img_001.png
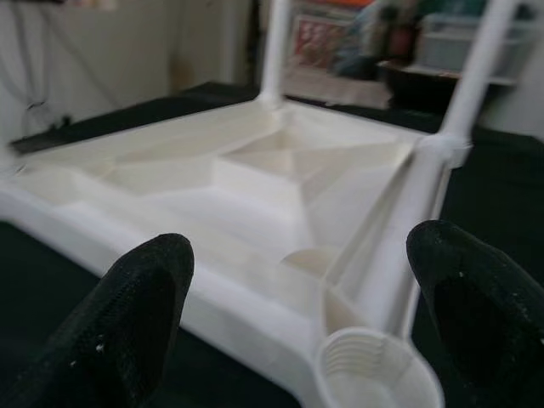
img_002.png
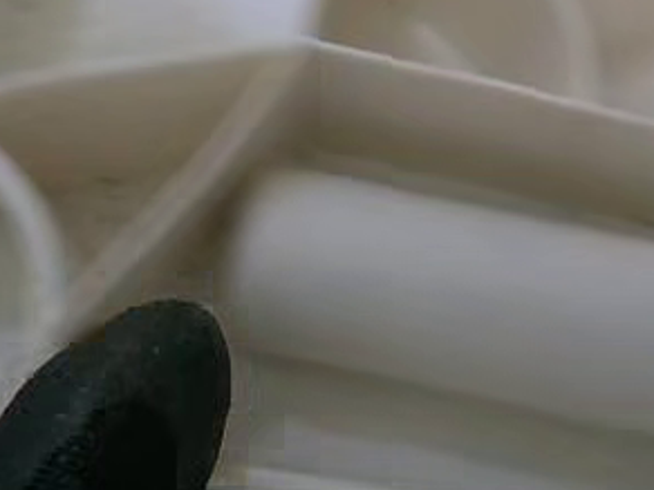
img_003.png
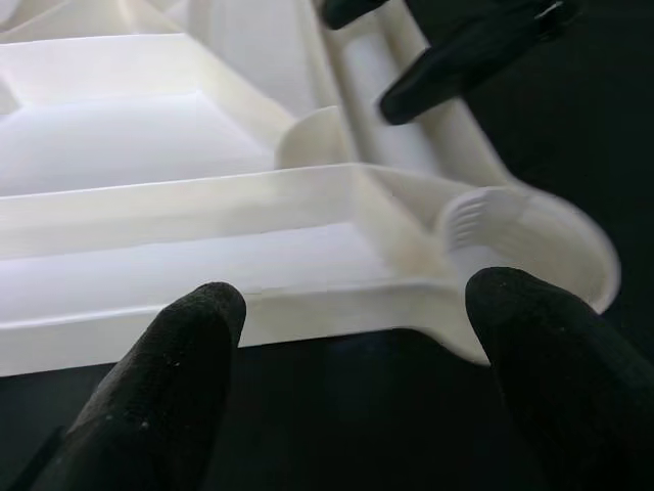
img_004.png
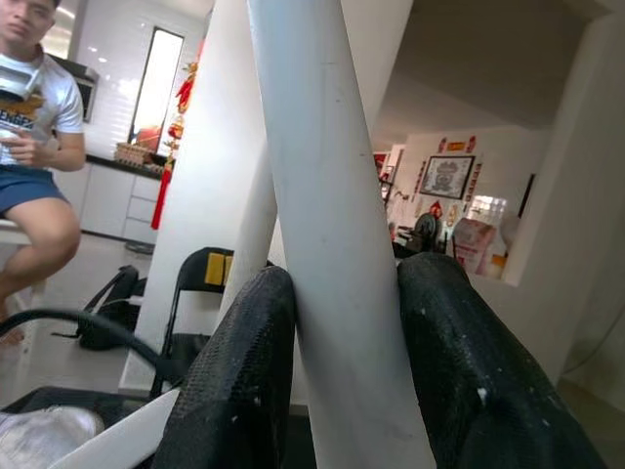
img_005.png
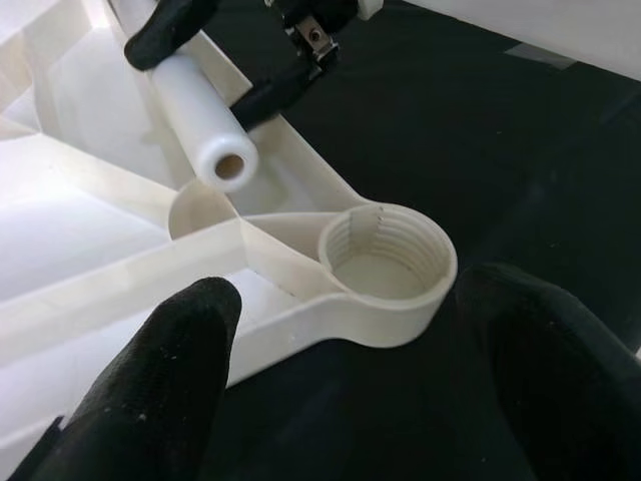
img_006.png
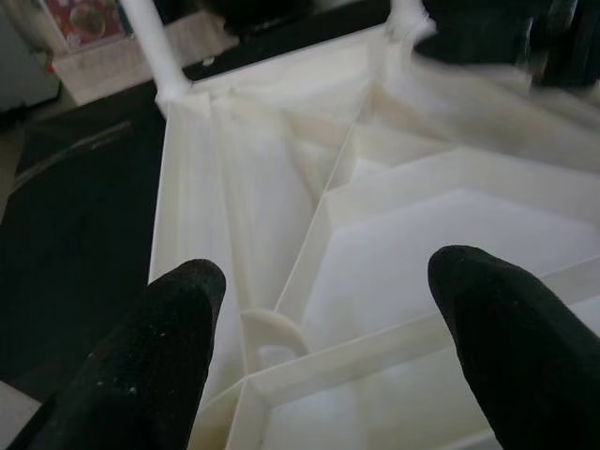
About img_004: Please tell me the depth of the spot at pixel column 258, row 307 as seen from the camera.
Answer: It's about 7.5 cm away.
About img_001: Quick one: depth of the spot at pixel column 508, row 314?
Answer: It's 6.3 cm away.
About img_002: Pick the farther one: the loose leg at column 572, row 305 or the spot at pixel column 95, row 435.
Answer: It's the loose leg at column 572, row 305.
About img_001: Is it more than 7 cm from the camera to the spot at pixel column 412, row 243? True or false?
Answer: True.
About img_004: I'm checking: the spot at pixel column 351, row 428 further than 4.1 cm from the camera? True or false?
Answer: True.
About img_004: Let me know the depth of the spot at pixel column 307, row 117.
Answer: The depth is 9.2 cm.
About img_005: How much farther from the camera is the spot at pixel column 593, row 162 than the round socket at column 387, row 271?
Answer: Just about 8.5 cm.
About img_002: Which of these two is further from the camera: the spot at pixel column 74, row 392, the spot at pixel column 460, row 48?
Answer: The spot at pixel column 460, row 48 is deeper.
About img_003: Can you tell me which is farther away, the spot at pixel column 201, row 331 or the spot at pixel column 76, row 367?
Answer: The spot at pixel column 76, row 367 is the more distant one.
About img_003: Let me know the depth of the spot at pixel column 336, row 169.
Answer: It's 16.9 cm away.
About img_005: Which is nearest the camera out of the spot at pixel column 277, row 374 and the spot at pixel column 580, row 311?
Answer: Looks like the spot at pixel column 580, row 311.
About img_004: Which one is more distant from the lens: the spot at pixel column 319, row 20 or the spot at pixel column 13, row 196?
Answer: The spot at pixel column 13, row 196 is farther.
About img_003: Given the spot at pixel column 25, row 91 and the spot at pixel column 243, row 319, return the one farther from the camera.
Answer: the spot at pixel column 25, row 91
